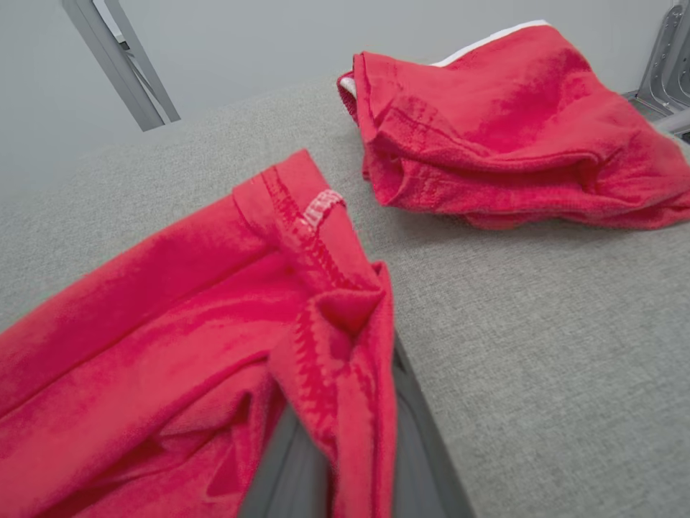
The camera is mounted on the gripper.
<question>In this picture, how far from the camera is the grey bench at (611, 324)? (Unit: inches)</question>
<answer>4.9</answer>
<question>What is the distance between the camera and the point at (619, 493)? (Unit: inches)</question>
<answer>3.6</answer>
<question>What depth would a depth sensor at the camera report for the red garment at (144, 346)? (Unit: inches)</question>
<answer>4.8</answer>
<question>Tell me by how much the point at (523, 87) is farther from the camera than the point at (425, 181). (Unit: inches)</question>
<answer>1.7</answer>
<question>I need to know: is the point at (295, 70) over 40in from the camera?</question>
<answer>No.</answer>
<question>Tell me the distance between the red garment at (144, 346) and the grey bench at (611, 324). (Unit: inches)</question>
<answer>6.6</answer>
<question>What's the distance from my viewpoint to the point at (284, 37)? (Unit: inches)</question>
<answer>23.2</answer>
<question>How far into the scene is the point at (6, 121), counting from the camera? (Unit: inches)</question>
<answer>22.1</answer>
